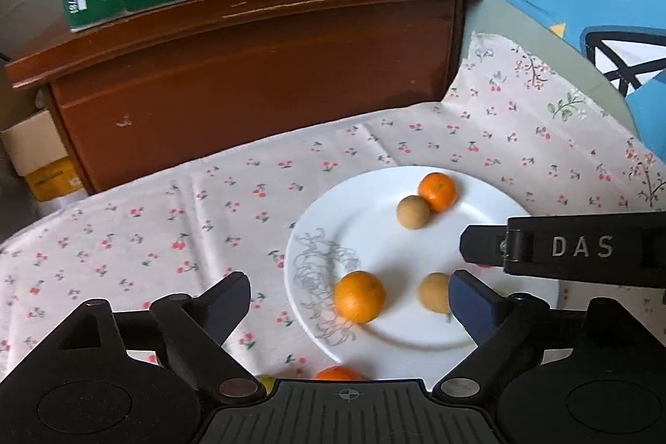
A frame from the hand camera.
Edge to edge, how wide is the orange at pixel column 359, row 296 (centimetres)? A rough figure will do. around 3 cm
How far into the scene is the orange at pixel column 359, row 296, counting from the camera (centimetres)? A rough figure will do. around 23 cm
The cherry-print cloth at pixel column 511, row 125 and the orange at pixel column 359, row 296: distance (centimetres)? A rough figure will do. around 27 cm
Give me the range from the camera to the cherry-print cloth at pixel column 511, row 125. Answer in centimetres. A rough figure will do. around 39 cm
